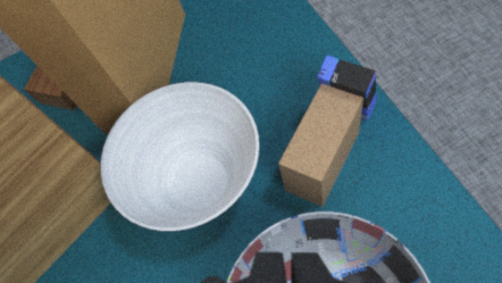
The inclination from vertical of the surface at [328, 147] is 90 degrees.
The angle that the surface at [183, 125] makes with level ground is 59 degrees.
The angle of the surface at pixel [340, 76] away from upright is 75 degrees.
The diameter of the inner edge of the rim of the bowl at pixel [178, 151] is 144mm.
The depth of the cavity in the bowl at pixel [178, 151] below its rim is 74mm.
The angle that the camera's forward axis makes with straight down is 29 degrees.
